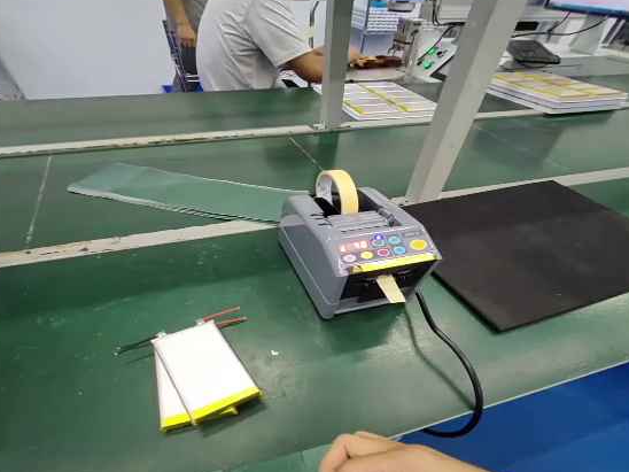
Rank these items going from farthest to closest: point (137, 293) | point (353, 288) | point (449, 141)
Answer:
point (449, 141) > point (137, 293) > point (353, 288)

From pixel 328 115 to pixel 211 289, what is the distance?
0.699 m

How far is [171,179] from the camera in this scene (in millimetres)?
686

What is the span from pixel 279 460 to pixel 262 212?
0.448m

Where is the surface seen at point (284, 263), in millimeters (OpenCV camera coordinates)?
(-42, 52, 499)

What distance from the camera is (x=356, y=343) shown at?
390mm

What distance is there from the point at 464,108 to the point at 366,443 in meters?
0.536

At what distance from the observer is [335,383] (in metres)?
0.341

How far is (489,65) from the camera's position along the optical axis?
0.488 metres

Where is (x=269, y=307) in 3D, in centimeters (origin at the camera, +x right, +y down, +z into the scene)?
(-5.6, 11.7, 42.7)

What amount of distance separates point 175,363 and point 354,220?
25.9 centimetres

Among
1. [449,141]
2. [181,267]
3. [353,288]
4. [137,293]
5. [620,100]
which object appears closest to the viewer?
[353,288]

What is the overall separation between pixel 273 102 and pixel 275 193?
924 millimetres

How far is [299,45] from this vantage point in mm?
1316

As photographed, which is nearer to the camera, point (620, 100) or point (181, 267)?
point (181, 267)

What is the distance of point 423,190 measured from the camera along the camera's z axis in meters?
0.640

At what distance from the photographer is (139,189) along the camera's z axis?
0.662 meters

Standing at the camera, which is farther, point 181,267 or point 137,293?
point 181,267

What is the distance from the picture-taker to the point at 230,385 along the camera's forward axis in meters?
0.291

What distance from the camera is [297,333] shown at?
0.395 metres

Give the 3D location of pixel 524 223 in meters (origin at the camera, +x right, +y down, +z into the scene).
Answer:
(0.347, -0.023, 0.612)

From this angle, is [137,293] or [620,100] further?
[620,100]

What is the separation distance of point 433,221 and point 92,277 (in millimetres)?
519
